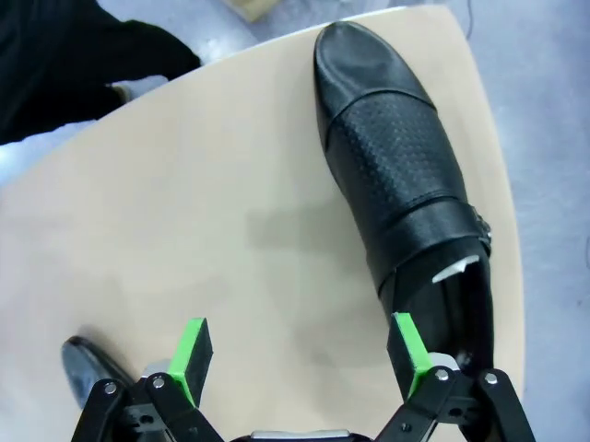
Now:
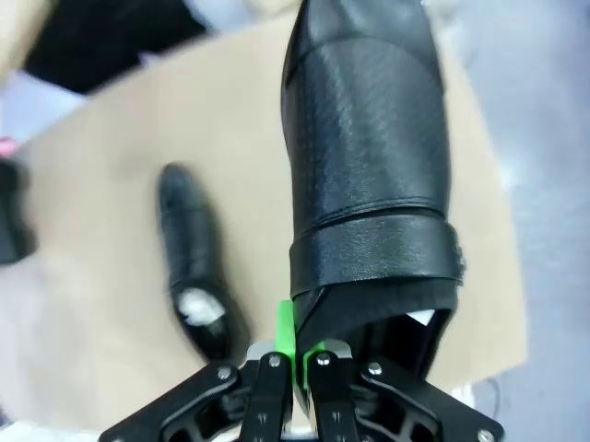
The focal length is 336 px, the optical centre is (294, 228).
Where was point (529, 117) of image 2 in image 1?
[528, 106]
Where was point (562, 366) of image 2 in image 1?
[550, 363]
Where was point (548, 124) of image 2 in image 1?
[548, 114]
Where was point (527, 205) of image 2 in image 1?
[523, 206]
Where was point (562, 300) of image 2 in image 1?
[554, 301]
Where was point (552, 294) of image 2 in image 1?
[544, 296]
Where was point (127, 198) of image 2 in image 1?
[44, 353]
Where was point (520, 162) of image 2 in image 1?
[517, 158]
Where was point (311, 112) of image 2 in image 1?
moved
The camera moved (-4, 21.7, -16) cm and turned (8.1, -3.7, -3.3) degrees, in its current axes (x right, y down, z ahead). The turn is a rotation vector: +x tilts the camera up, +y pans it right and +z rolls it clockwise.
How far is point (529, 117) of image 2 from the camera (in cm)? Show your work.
In image 1: (528, 106)
Lens distortion: too large to triangulate
Depth ≈ 119.0 cm
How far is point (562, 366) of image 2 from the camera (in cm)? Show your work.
In image 1: (550, 363)
Lens distortion: too large to triangulate
Depth ≈ 120.4 cm
